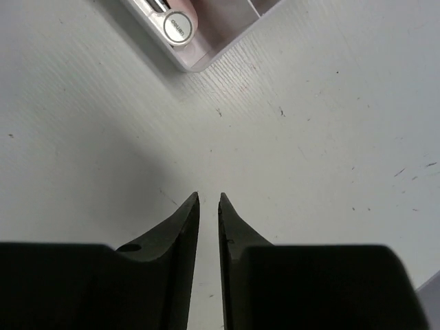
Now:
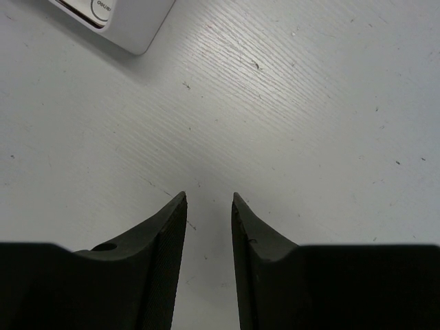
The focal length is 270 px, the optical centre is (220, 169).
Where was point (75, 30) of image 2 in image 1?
[123, 25]
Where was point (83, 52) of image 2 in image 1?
[126, 50]
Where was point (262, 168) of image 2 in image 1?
[261, 195]
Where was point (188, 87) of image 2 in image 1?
[220, 114]
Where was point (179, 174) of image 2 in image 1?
[189, 188]
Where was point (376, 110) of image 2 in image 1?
[352, 169]
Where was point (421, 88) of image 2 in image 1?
[383, 160]
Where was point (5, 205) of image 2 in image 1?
out of view
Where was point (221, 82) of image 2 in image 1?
[249, 118]
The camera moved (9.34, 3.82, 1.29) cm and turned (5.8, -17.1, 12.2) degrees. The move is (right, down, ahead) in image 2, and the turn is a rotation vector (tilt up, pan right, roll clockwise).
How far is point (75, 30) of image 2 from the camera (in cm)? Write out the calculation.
Match in image 1: (123, 25)
Lens distortion: small
Without the rotation = (123, 25) rotated by (-5.8, 17.1, -12.2) degrees = (187, 80)
Disparity in x = 187 − 75 = 112 px
Pixels from centre = 187 − 220 = -33 px
Depth = (focal length × move right − pixels from centre × move ahead) ÷ disparity = (270 × 9.34 − (-33) × 1.29) ÷ 112 = (2521.8 − (-42.57)) ÷ 112 = 2564.37 ÷ 112 = 22.9 cm
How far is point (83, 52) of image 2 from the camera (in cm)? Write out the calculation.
Match in image 1: (126, 50)
Lens distortion: small
Without the rotation = (126, 50) rotated by (-5.8, 17.1, -12.2) degrees = (194, 100)
Disparity in x = 194 − 83 = 111 px
Pixels from centre = 194 − 220 = -26 px
Depth = (focal length × move right − pixels from centre × move ahead) ÷ disparity = (270 × 9.34 − (-26) × 1.29) ÷ 111 = (2521.8 − (-33.54)) ÷ 111 = 2555.34 ÷ 111 = 23.0 cm
